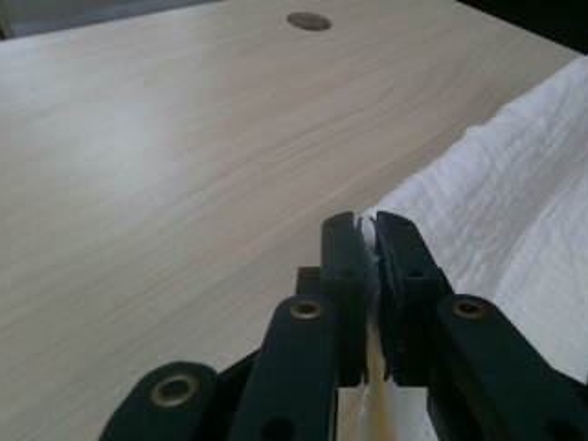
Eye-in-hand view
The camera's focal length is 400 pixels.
(1) Give me the depth of point 59,39. (Unit: millimetres) Format: JSON
Solution: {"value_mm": 342}
(2) camera to point 131,300 longer than camera to point 348,199? Format: JSON
Solution: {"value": false}
(3) Is it point 416,164 or point 460,67 that's farther from the camera? Format: JSON
Solution: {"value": "point 460,67"}
(4) is point 136,127 closer than 100 mm to the camera
Format: JSON
Solution: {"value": false}
(5) What's the camera's distance to point 269,30? (Unit: millimetres) Format: JSON
Solution: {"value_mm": 400}
